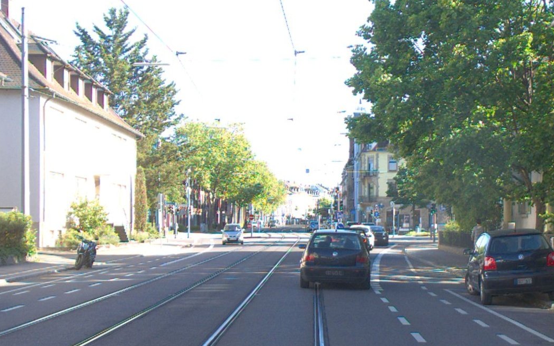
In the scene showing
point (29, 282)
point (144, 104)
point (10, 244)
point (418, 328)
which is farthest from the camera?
point (144, 104)

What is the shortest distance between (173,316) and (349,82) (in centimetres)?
1719

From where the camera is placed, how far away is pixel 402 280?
23.8 meters

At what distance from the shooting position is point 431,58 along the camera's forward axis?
3161 centimetres

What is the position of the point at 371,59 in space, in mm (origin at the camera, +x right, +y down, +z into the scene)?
(3183, -3643, 29003)

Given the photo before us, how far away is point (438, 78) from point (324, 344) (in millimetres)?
16660

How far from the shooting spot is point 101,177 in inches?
2111

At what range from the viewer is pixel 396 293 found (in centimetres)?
1917

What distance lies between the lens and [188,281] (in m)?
23.1

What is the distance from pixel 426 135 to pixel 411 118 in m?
0.71

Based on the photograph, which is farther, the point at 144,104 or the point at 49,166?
the point at 144,104

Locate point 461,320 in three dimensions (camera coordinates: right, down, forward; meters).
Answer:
(3.05, 2.32, 13.90)

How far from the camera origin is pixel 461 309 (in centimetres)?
1584

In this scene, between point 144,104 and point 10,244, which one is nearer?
point 10,244

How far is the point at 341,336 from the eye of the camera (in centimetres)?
1170

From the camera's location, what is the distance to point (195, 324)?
13.2 m

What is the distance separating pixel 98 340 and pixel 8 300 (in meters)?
8.02

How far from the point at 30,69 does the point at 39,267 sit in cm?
1617

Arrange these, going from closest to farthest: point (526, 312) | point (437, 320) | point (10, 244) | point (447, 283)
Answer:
point (437, 320)
point (526, 312)
point (447, 283)
point (10, 244)

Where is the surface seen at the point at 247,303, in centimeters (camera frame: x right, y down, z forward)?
(-59, 246, 1684)

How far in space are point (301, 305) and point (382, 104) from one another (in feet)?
39.1

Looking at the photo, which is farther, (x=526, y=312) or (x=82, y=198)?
(x=82, y=198)

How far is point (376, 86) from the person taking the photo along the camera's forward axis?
2643 centimetres
